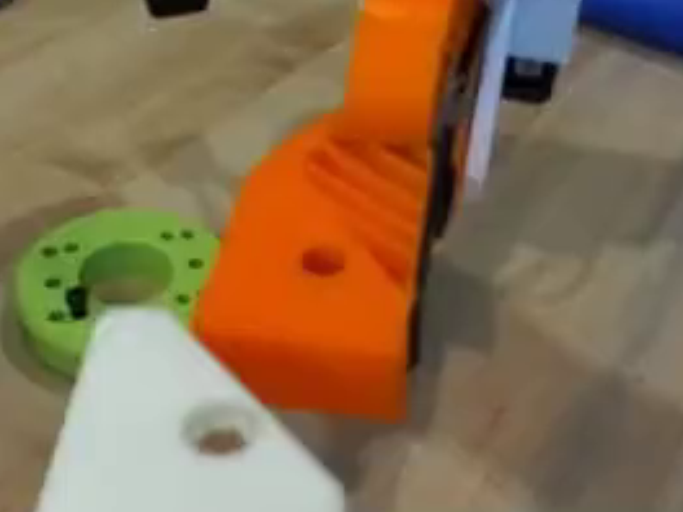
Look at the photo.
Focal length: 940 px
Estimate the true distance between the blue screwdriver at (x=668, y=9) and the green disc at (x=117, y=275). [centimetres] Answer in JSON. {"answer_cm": 39.3}
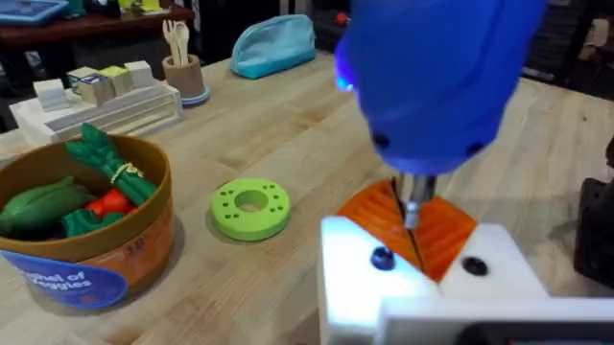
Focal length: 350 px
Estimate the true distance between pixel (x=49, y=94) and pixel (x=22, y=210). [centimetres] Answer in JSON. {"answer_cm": 24.0}
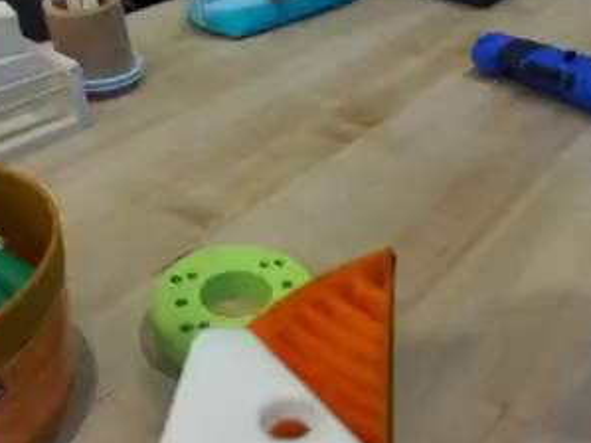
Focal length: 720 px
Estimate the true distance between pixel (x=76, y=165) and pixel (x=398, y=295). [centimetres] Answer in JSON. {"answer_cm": 25.2}
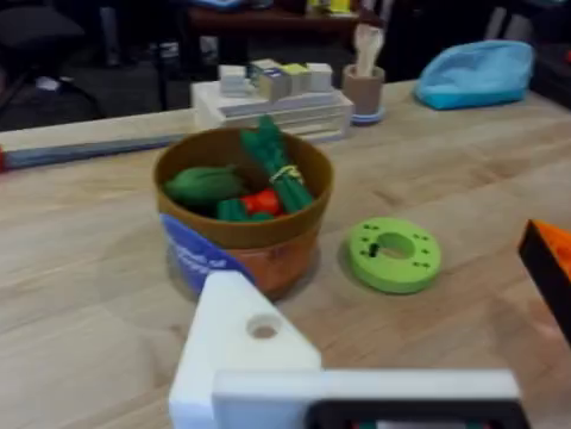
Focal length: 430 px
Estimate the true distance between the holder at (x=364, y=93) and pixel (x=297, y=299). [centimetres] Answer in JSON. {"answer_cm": 35.5}
